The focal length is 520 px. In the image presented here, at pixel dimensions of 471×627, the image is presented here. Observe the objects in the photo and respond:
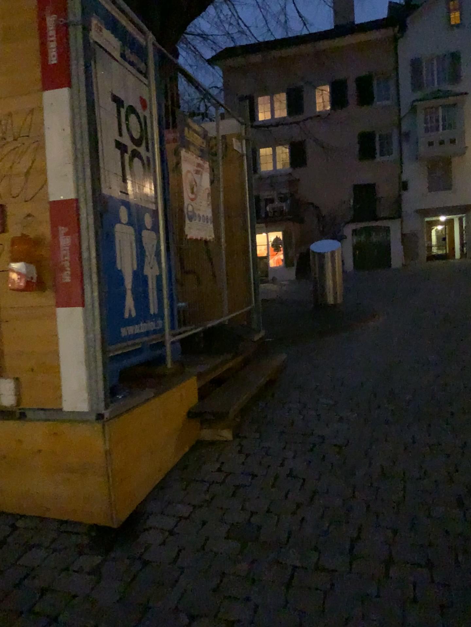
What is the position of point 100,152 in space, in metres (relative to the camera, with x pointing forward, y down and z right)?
(2.63, -0.78, -0.68)

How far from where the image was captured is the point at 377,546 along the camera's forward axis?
2.25 metres

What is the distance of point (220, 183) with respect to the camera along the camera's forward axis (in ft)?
14.4

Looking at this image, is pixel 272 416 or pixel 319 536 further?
pixel 272 416

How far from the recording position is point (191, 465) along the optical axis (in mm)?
3070

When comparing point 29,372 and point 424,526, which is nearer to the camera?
point 424,526

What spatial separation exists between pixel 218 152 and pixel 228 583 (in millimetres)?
3304

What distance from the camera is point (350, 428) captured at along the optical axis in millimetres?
3533

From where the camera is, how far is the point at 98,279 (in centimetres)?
242

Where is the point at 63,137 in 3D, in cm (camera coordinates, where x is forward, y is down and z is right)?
(240, -78, -79)

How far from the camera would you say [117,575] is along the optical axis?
2.08 m

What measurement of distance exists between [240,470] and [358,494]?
679 millimetres

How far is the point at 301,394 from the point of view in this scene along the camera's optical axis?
4.30m

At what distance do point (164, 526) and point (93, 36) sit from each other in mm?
2465

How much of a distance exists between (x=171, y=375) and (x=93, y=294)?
1147 mm

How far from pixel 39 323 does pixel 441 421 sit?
2.71m

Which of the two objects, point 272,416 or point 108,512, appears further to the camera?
point 272,416

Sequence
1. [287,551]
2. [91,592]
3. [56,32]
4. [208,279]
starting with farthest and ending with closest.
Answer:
[208,279] → [56,32] → [287,551] → [91,592]

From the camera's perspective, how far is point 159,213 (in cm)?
325

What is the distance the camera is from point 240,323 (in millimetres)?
4766

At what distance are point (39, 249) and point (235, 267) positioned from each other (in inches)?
103

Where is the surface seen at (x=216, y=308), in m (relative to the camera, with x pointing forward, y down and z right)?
(4.30, 0.02, -0.15)

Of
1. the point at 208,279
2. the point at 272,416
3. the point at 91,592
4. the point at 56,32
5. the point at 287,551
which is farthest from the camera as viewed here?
the point at 208,279
